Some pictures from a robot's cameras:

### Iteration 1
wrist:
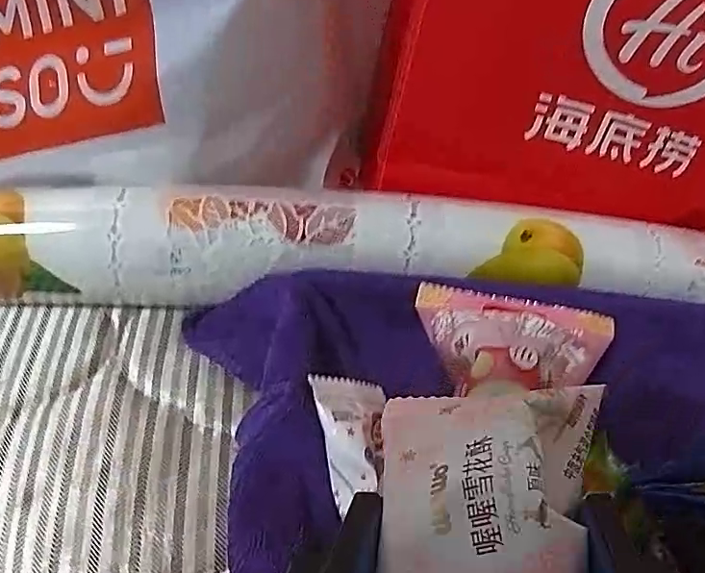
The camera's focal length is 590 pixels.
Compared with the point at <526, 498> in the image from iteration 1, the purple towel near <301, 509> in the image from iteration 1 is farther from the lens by 7 centimetres.

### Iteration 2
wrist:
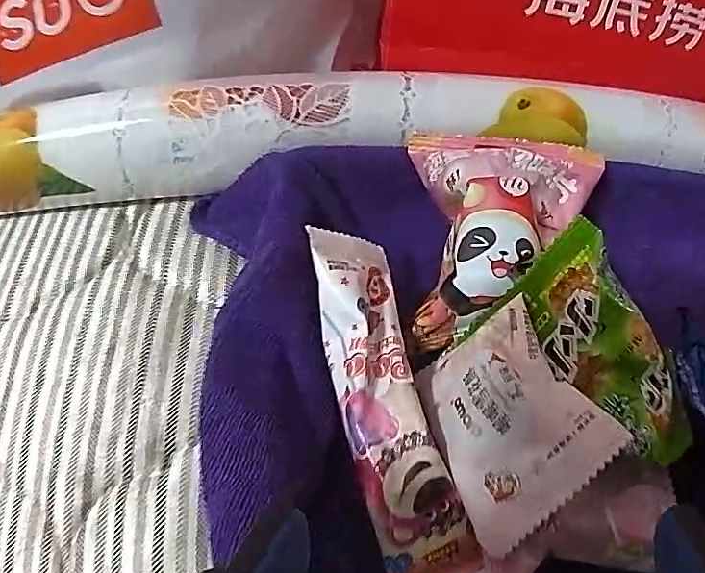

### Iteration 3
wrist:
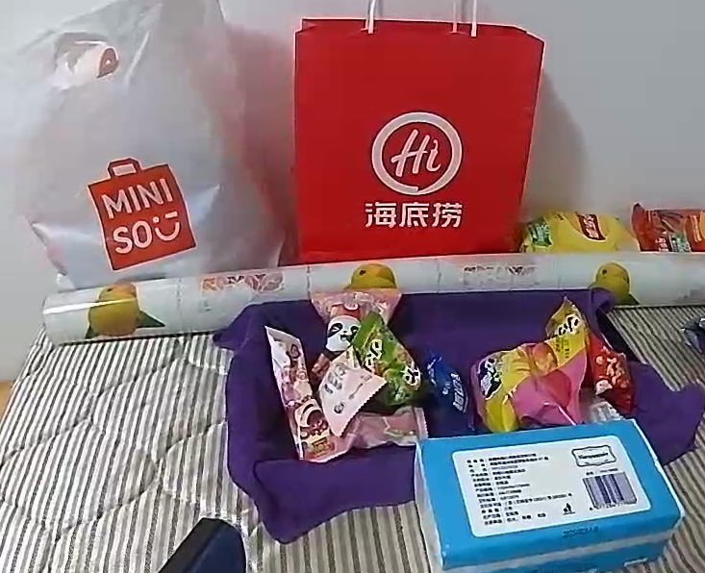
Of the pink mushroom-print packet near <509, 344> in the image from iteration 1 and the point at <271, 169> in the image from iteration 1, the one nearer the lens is the pink mushroom-print packet near <509, 344> in the image from iteration 1.
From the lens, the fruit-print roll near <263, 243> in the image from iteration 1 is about 24 centimetres away.
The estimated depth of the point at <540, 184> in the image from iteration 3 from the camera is 69 centimetres.
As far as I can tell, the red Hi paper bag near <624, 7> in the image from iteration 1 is 22 centimetres from the camera.
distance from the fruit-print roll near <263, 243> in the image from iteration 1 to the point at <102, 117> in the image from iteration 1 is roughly 9 centimetres
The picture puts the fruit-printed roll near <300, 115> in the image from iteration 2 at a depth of 24 centimetres.
